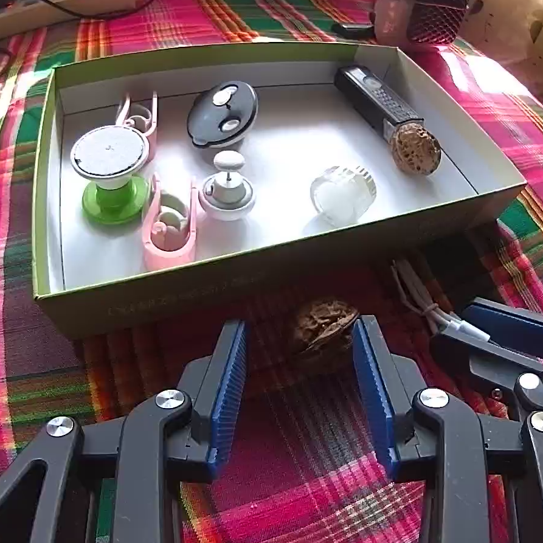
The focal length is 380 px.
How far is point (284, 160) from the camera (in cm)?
20.2
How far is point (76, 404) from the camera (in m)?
0.108
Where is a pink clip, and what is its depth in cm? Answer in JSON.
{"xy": [169, 244], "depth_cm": 14.0}
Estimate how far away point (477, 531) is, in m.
0.040
